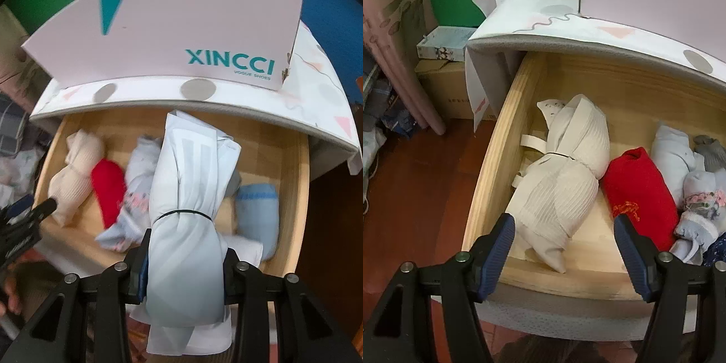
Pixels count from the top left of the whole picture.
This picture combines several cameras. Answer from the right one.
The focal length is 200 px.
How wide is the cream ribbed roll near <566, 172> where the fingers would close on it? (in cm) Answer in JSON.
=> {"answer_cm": 6.8}
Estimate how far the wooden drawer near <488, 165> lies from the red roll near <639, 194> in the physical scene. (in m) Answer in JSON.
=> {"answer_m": 0.141}
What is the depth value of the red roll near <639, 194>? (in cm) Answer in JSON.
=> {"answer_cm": 18.2}
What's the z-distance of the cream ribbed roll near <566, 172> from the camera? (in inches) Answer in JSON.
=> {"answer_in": 7.0}
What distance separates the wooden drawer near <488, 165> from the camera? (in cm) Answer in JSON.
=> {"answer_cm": 16.7}
